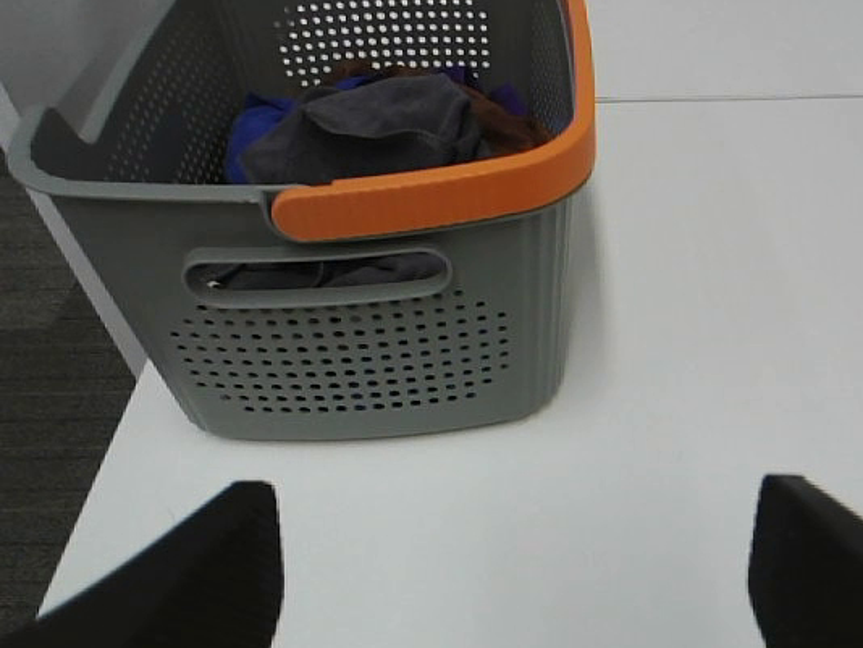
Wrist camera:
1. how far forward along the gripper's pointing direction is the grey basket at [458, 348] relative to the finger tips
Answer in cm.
28.2 cm.
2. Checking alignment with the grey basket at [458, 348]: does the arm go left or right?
Left.
